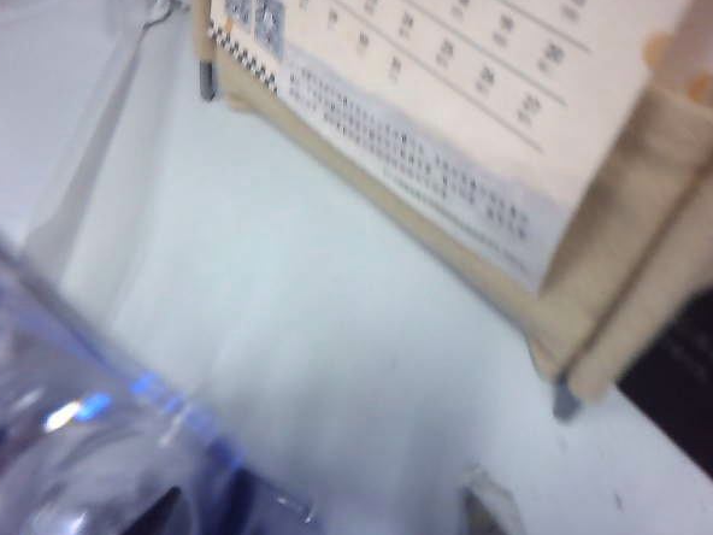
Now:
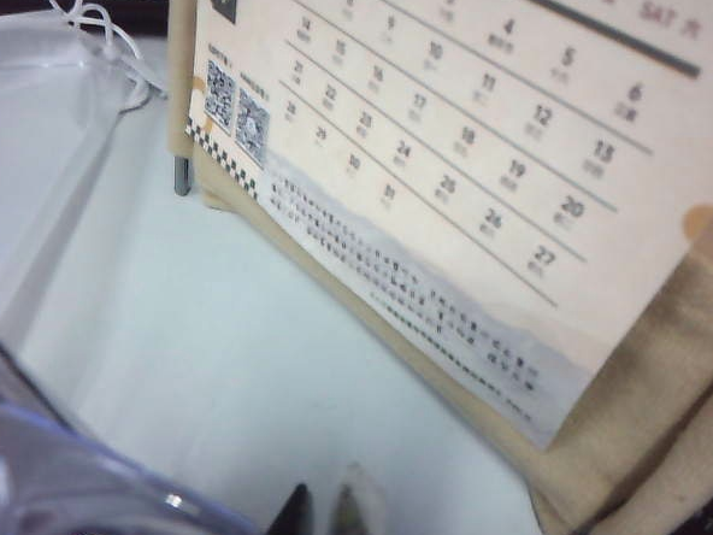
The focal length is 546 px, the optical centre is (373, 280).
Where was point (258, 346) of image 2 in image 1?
[284, 230]
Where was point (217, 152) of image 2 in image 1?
[238, 51]
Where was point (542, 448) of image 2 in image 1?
[535, 294]
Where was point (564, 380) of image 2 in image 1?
[549, 221]
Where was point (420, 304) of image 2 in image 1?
[427, 172]
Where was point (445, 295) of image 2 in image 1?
[447, 159]
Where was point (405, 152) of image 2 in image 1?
[408, 23]
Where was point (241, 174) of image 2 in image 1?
[261, 70]
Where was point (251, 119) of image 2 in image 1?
[268, 13]
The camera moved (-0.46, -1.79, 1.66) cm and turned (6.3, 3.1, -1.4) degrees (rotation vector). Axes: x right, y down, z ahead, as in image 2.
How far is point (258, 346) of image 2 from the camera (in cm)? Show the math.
Match in image 1: (284, 230)
Lens distortion: small
Without the rotation = (284, 230) rotated by (-6.3, -3.1, 1.4) degrees = (254, 287)
Disparity in y = 287 − 346 = -59 px
Pixels from centre = 287 − 280 = 7 px
Depth = (focal length × move down − pixels from centre × move ahead) ÷ disparity = (546 × (-1.79) − 7 × 1.66) ÷ (-59) = (-977.34 − 11.62) ÷ (-59) = -988.96 ÷ (-59) = 16.8 cm
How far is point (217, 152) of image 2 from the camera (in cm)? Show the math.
Match in image 1: (238, 51)
Lens distortion: small
Without the rotation = (238, 51) rotated by (-6.3, -3.1, 1.4) degrees = (217, 113)
Disparity in y = 113 − 152 = -39 px
Pixels from centre = 113 − 280 = -167 px
Depth = (focal length × move down − pixels from centre × move ahead) ÷ disparity = (546 × (-1.79) − (-167) × 1.66) ÷ (-39) = (-977.34 − (-277.22)) ÷ (-39) = -700.12 ÷ (-39) = 18.0 cm
